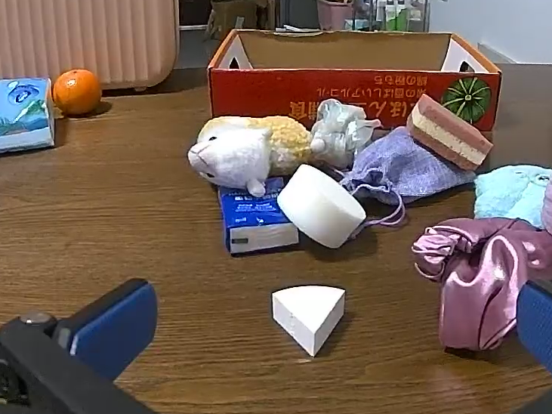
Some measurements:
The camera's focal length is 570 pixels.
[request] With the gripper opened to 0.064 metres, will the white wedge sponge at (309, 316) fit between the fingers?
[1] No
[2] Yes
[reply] 2
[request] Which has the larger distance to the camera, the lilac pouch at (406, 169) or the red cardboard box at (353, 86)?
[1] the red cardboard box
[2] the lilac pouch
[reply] 1
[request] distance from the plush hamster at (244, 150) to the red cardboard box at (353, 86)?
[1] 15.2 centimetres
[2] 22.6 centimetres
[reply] 2
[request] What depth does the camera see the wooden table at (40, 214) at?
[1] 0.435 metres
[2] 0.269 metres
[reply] 1
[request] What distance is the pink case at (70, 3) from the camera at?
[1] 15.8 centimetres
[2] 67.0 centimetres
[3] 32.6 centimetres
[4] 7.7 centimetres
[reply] 2
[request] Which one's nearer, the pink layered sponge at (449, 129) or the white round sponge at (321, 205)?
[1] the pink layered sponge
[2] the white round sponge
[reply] 2
